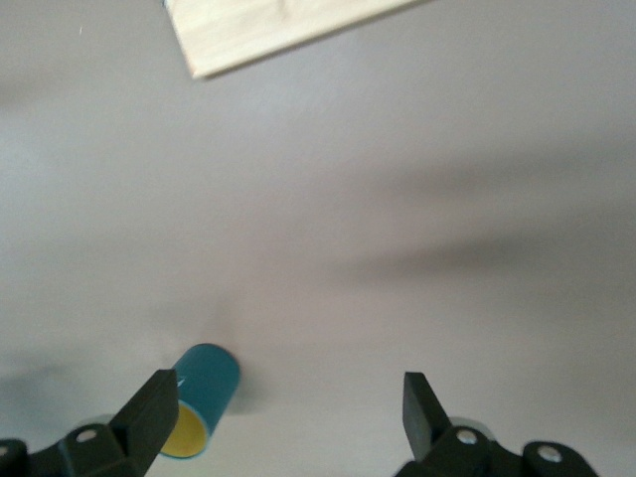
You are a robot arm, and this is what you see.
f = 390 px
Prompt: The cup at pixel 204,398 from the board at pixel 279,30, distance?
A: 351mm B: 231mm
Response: A

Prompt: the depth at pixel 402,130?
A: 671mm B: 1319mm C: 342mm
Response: C

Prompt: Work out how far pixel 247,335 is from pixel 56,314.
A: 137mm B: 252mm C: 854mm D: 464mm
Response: B

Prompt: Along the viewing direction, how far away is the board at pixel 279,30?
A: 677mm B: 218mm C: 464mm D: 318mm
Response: D

